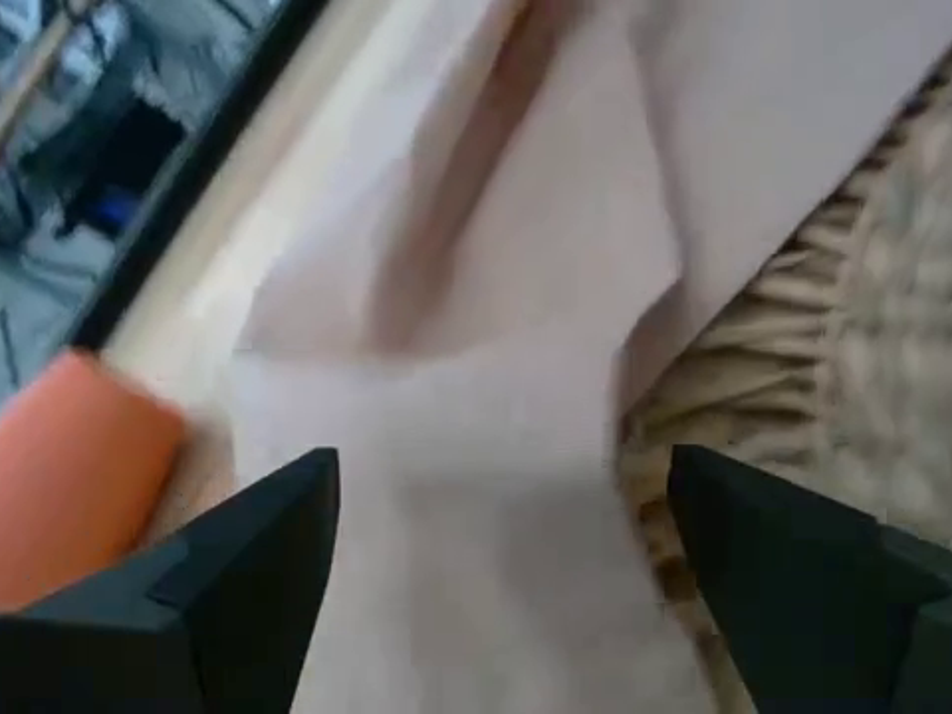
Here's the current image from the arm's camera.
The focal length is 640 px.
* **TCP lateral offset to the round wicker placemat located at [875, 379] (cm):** right by 7
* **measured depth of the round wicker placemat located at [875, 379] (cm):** 11
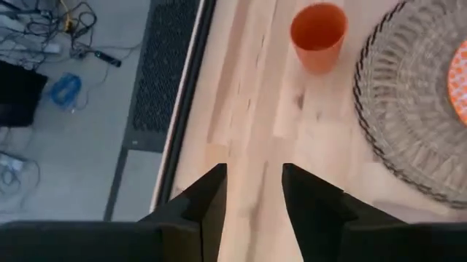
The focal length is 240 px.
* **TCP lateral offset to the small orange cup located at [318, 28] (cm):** right by 12
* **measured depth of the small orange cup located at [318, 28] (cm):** 38
